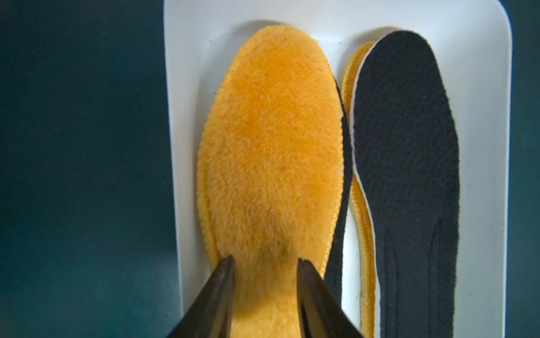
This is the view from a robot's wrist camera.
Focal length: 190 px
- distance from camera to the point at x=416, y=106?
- 4.8 in
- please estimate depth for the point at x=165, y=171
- 4.4 in
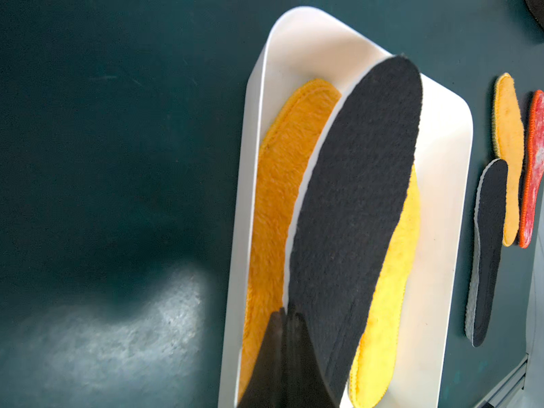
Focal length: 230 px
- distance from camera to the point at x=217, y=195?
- 4.9 in
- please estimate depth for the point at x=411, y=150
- 4.2 in
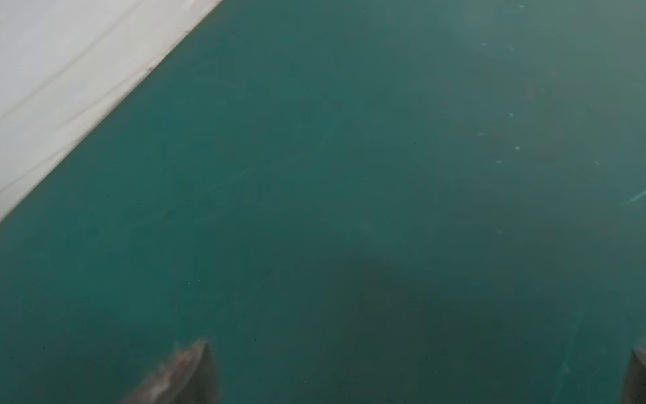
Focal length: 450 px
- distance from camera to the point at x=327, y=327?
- 6.7 in
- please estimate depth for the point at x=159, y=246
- 8.0 in
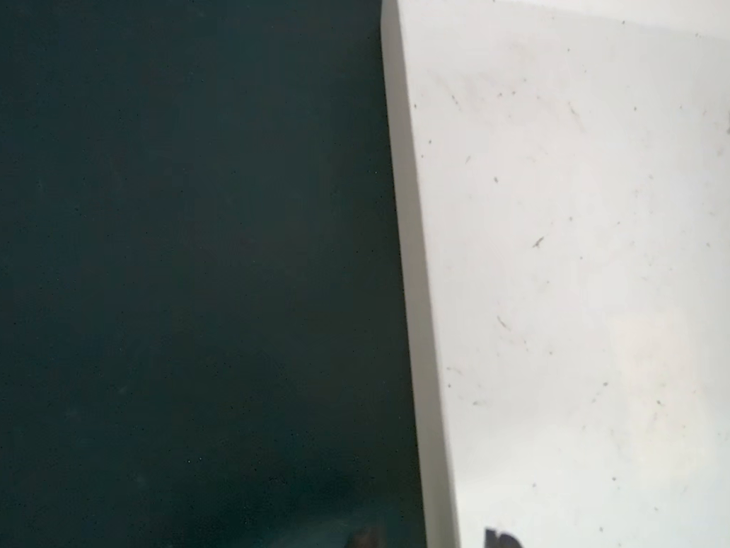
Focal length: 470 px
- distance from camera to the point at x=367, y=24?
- 5.8 in
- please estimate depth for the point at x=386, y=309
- 5.1 in
